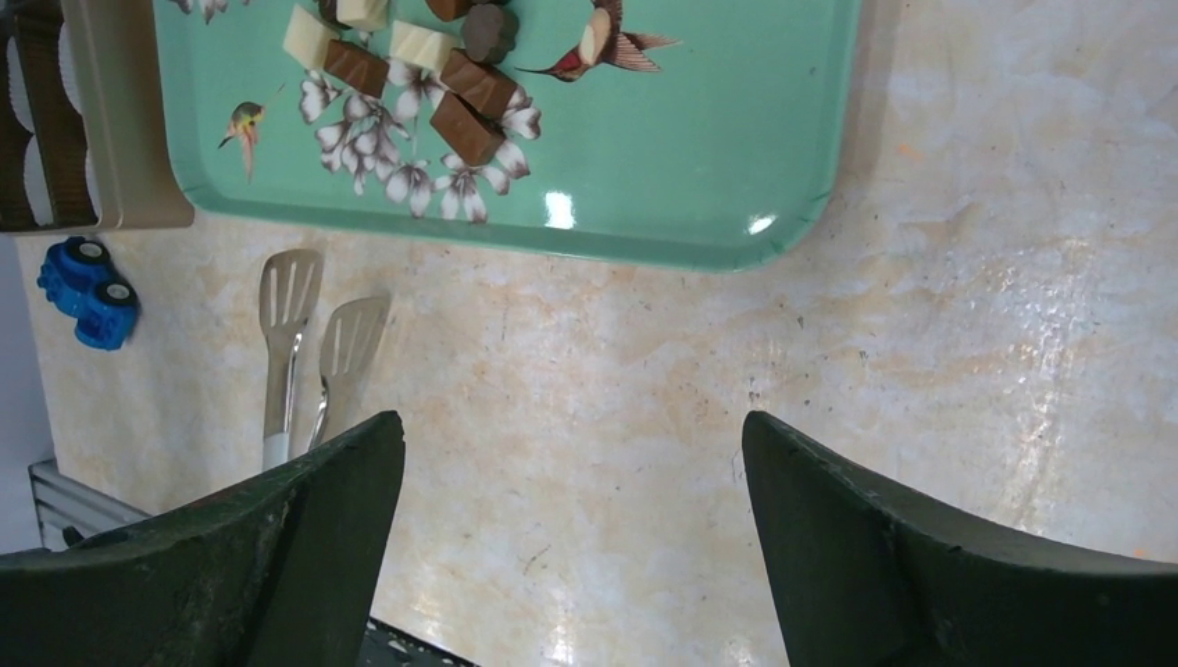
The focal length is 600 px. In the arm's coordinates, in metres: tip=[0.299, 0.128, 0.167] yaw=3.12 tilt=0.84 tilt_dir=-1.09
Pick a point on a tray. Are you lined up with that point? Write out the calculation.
Tray: at (664, 167)
Spot straight below the gripper: (730, 338)
Gap right in the picture ≈ -0.032 m
Gap up in the picture ≈ 0.078 m
Picture right, in the arm's axes = (cos(yaw), sin(yaw)) = (cos(3.12), sin(3.12)) = (-1.000, 0.022)
Picture up, in the arm's axes = (-sin(yaw), cos(yaw)) = (-0.022, -1.000)
Move = gap right × picture right + gap up × picture up = -0.032 × (-1.000, 0.022) + 0.078 × (-0.022, -1.000) = (0.030, -0.079) m
Goal = tip + move = (0.299, 0.128) + (0.030, -0.079) = (0.329, 0.049) m
Distance to move = √(0.030² + (-0.079)²) = 0.085 m
Lined up (within 0.02 m)? 0.085 ≥ 0.02, so no
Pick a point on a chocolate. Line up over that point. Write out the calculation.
Chocolate: at (473, 135)
Spot straight below the gripper: (730, 338)
Gap right in the picture ≈ -0.127 m
Gap up in the picture ≈ 0.096 m
Picture right, in the arm's axes = (cos(yaw), sin(yaw)) = (cos(3.12), sin(3.12)) = (-1.000, 0.022)
Picture up, in the arm's axes = (-sin(yaw), cos(yaw)) = (-0.022, -1.000)
Move = gap right × picture right + gap up × picture up = -0.127 × (-1.000, 0.022) + 0.096 × (-0.022, -1.000) = (0.125, -0.099) m
Goal = tip + move = (0.299, 0.128) + (0.125, -0.099) = (0.424, 0.029) m
Distance to move = √(0.125² + (-0.099)²) = 0.159 m
Lined up to begin with (within 0.02 m)? 0.159 ≥ 0.02, so no
